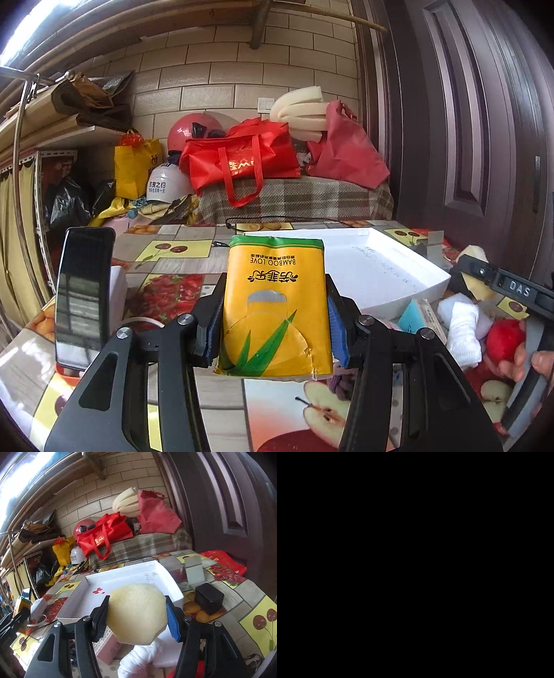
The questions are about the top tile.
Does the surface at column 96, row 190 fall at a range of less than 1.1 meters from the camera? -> Yes
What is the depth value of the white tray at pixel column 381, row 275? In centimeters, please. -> Around 33.8 centimeters.
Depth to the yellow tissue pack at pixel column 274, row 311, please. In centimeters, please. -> About 8.7 centimeters from the camera.
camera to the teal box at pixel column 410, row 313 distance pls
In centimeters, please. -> The teal box at pixel column 410, row 313 sits about 18.8 centimeters away.
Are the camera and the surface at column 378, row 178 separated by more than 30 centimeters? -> Yes
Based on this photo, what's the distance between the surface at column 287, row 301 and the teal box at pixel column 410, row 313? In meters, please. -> About 0.183 meters.
